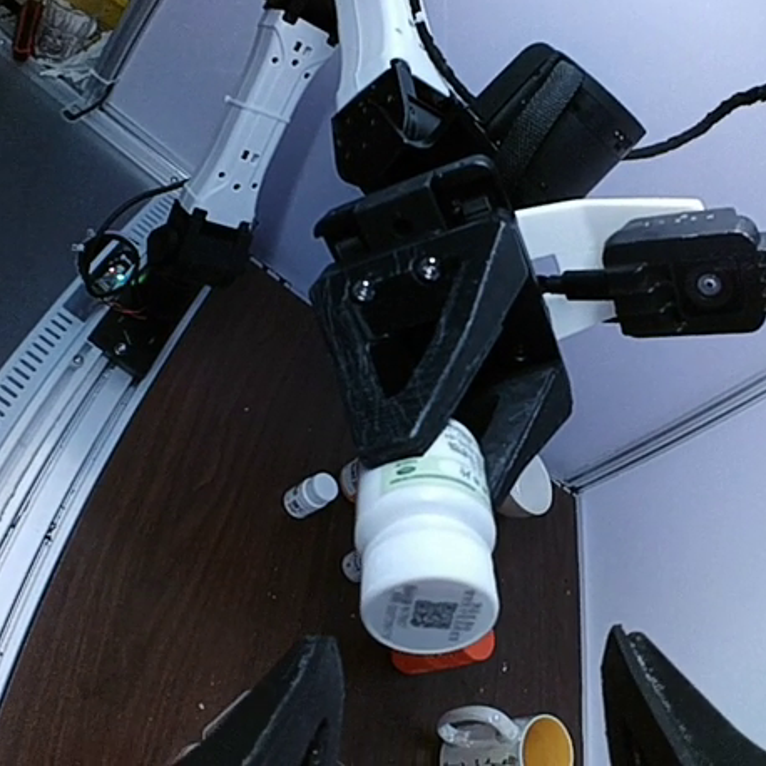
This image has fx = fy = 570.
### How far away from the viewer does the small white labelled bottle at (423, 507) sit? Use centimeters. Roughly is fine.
10

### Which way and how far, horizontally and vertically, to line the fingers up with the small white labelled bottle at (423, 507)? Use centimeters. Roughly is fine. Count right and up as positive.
[-1, 2]

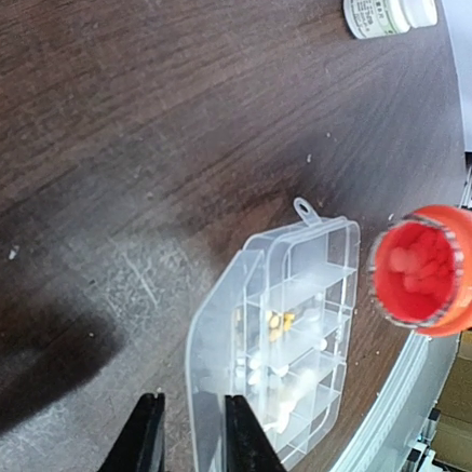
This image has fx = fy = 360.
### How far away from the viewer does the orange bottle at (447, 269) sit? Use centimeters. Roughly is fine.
10

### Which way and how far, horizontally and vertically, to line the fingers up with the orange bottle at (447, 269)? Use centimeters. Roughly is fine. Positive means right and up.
[8, 3]

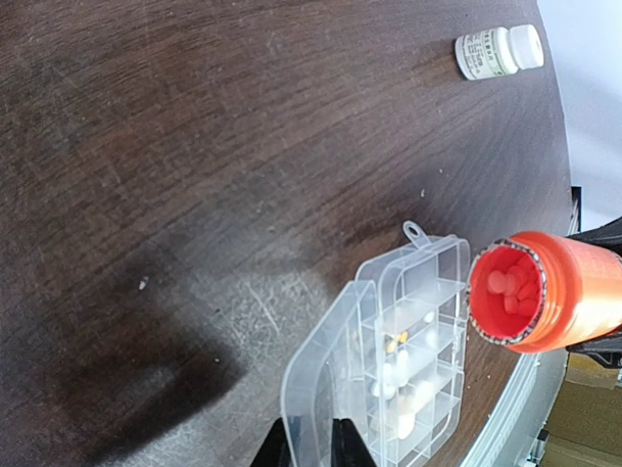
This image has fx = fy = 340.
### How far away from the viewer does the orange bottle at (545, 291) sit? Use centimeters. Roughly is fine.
10

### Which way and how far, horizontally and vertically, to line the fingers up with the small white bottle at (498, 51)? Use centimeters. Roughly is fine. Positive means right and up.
[10, 13]

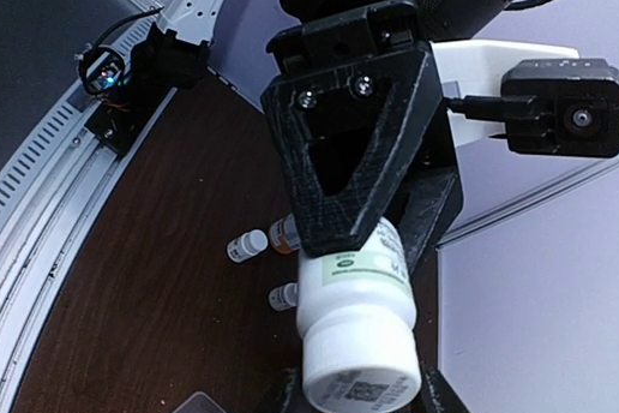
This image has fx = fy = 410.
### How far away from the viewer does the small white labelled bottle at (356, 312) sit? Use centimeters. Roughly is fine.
8

